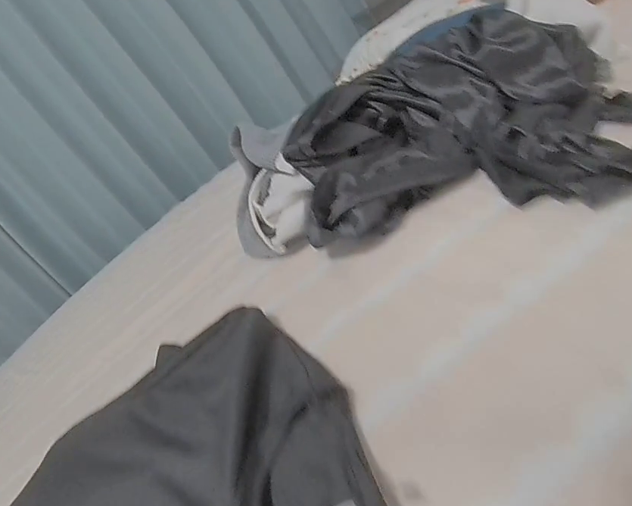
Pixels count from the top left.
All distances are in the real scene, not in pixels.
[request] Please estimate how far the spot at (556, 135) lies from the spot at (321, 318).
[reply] Approximately 8.2 in
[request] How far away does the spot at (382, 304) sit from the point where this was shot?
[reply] Approximately 9.4 in
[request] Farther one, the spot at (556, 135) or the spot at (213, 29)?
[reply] The spot at (213, 29)
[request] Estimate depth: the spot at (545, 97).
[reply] Approximately 11.6 in
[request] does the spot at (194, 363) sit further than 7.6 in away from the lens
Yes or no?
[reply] Yes
